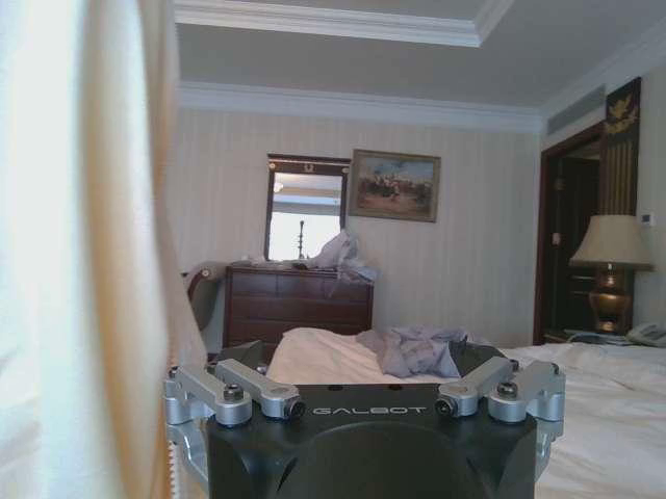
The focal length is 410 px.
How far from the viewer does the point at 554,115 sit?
360.4cm

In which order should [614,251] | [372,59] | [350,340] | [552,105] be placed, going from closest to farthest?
[350,340] → [614,251] → [372,59] → [552,105]

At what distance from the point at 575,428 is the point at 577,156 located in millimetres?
3475

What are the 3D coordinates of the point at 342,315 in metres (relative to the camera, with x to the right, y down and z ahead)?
(0.061, 0.474, 3.215)

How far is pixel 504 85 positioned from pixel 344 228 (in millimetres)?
1794

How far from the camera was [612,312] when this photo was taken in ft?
8.031

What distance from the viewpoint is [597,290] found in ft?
8.280

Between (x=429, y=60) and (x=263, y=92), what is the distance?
4.919ft

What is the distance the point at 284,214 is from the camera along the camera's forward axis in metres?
3.677

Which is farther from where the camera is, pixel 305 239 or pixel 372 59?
pixel 305 239

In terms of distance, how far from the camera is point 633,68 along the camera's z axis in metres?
2.717

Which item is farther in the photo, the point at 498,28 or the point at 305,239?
the point at 305,239

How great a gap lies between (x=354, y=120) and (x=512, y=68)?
1.360m

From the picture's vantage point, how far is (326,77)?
134.14 inches

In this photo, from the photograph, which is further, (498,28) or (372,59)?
(372,59)

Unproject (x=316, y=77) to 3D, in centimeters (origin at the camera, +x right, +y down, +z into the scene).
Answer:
(-15.3, -148.6, 341.6)

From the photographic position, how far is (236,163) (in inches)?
145.53

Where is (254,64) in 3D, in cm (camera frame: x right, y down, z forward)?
(-64.5, -152.2, 326.4)

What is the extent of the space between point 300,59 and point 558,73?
1994mm

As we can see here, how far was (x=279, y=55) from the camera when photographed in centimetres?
309.3

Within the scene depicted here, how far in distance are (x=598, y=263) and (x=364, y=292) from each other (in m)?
1.577

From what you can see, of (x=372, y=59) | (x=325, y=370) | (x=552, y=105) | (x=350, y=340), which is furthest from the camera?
(x=552, y=105)

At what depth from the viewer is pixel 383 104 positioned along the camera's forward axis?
3779 millimetres
